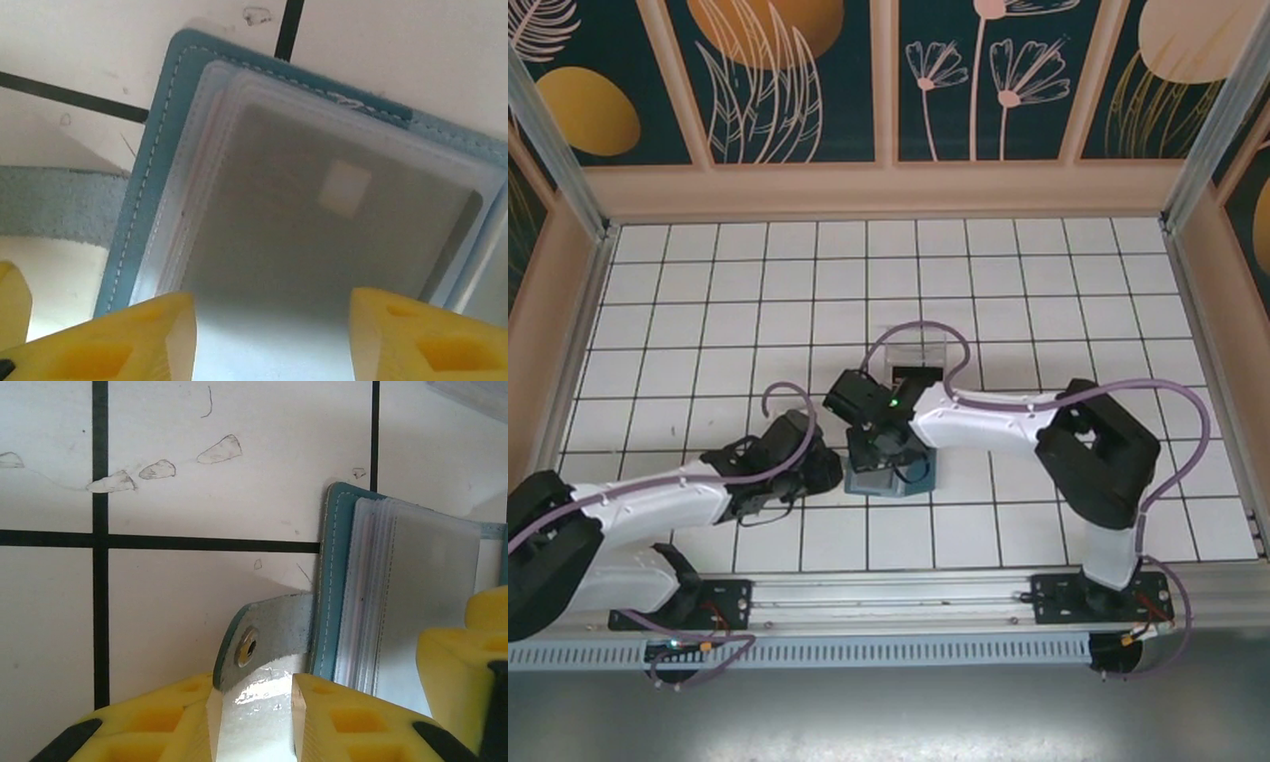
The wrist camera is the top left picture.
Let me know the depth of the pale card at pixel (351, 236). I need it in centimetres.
10.2
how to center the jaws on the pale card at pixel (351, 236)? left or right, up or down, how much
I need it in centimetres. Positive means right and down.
[1.9, -0.9]
